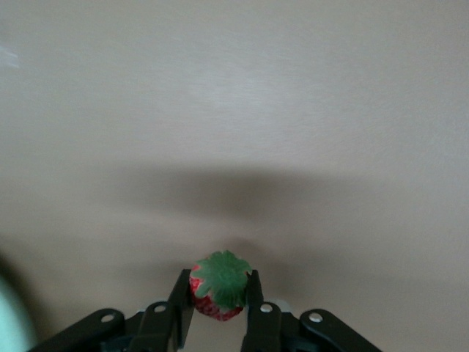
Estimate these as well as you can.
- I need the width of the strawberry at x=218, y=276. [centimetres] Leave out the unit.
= 2.7
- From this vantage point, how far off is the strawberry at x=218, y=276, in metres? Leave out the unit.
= 0.138
